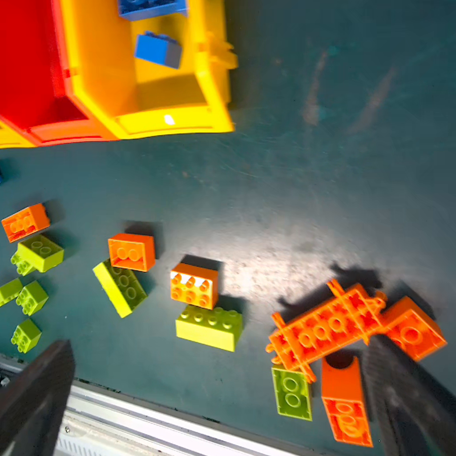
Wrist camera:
Looking at this photo directly, which side of the picture is the smaller blue brick seen at (157, 47) on, right or left?
[1] left [2] right
[1]
To push the orange brick seen at (130, 248) off the farther of the photo's left and right edges, which side of it do I poke, left or right?
[1] right [2] left
[2]
Sweeping right in the camera image, does the gripper travel away from or toward the orange brick seen at (130, 248)?
[1] away from [2] toward
[1]
